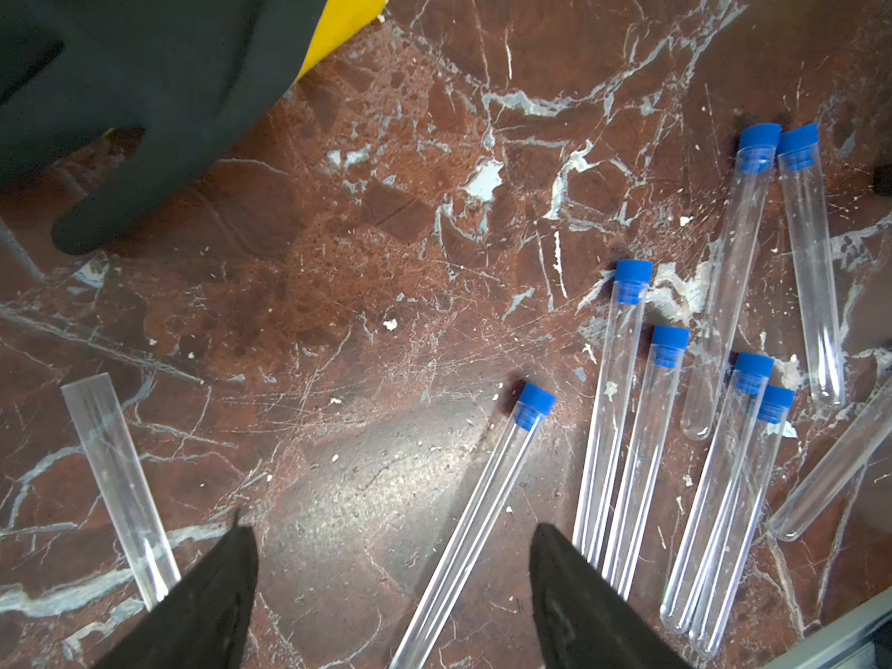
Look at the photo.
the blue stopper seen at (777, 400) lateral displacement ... right: 0.22 meters
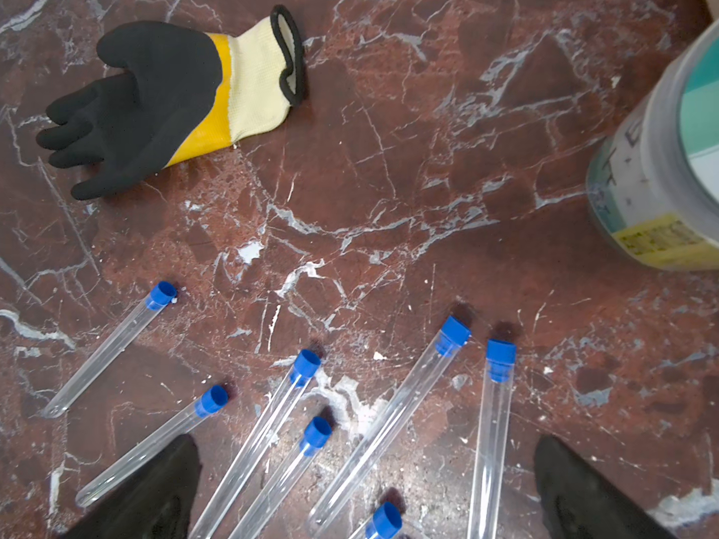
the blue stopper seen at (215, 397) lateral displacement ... left: 0.11 meters
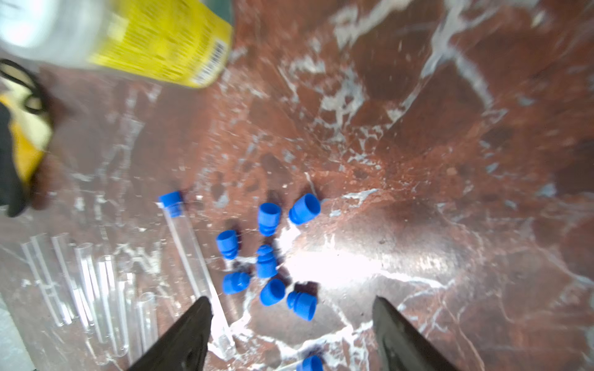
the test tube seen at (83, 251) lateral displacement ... left: 0.29 meters
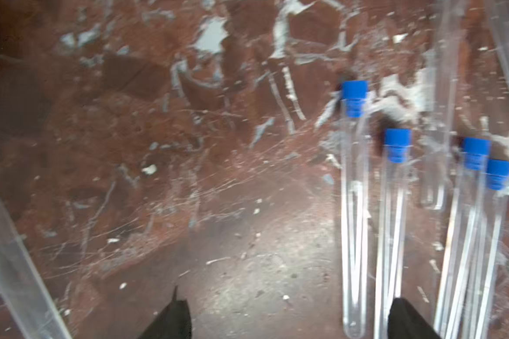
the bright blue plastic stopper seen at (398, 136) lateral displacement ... right: 0.07 meters
